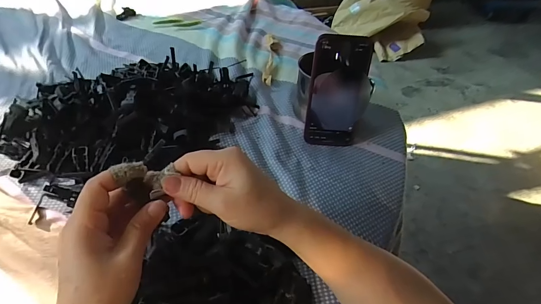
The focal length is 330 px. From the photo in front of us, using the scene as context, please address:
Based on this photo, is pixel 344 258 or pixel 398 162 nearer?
pixel 344 258

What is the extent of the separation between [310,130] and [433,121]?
75.63 inches

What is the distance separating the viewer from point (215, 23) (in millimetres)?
797

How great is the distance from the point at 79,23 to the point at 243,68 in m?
0.440

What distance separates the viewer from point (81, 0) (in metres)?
0.874

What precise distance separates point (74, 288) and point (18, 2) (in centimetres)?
96.2

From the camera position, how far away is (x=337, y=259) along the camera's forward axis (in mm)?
294

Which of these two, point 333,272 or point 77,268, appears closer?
point 77,268

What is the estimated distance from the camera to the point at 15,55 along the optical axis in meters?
0.658

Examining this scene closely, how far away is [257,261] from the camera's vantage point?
328 millimetres

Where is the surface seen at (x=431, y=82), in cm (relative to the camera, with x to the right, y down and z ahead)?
(118.8, -51.6, 243.0)

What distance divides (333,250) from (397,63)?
2584 mm

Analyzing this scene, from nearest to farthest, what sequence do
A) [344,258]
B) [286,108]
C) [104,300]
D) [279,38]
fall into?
[104,300]
[344,258]
[286,108]
[279,38]

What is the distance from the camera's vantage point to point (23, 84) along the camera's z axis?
58.7 cm

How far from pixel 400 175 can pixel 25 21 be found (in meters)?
0.882

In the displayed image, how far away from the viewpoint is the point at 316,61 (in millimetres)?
454

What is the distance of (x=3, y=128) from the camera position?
450 millimetres

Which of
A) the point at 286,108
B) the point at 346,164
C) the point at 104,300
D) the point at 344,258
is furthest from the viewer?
the point at 286,108

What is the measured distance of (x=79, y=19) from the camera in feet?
2.585

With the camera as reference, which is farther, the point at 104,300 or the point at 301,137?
the point at 301,137

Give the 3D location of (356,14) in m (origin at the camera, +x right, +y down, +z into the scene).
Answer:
(0.699, -1.122, 2.671)

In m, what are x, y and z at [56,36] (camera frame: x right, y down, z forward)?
(-0.473, -0.255, 0.715)

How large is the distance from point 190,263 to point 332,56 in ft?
1.044
